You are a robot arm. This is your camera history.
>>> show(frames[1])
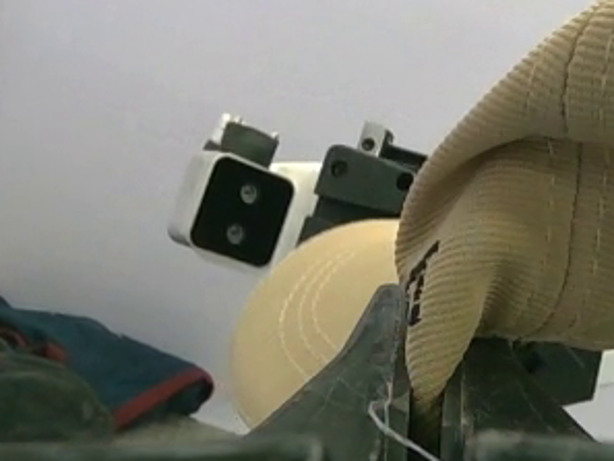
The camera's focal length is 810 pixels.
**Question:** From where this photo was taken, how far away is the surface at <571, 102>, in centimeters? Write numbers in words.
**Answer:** ten centimetres

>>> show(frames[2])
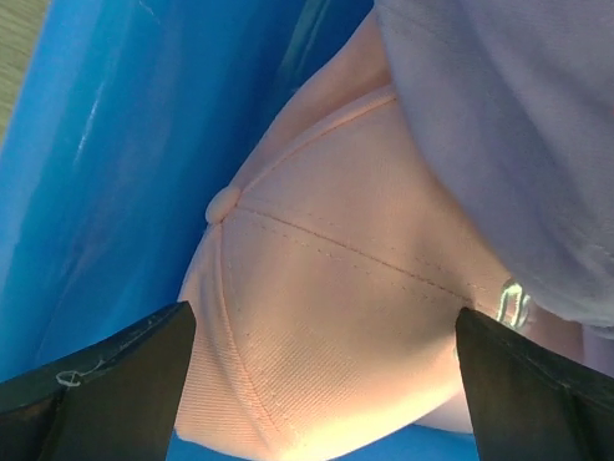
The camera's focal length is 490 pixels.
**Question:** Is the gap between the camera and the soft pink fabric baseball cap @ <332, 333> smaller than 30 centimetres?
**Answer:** yes

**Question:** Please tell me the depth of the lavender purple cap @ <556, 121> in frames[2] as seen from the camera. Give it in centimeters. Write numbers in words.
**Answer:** eleven centimetres

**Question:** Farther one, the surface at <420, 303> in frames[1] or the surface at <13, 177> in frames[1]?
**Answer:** the surface at <13, 177> in frames[1]

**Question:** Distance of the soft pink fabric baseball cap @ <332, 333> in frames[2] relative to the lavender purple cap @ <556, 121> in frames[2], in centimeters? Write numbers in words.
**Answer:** eight centimetres

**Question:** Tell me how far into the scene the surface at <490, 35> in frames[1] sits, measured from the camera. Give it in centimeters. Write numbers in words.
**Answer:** seventy-nine centimetres

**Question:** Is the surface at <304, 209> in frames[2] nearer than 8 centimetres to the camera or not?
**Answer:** no

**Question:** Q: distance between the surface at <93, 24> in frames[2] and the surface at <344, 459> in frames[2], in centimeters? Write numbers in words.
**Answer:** eighteen centimetres

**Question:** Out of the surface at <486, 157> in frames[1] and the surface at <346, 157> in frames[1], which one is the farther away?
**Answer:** the surface at <346, 157> in frames[1]

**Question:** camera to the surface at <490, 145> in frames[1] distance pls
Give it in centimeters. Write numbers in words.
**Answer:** eleven centimetres

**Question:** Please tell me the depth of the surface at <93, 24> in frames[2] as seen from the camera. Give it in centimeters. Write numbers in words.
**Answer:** nine centimetres

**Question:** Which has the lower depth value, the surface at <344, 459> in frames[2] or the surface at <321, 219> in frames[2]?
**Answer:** the surface at <321, 219> in frames[2]

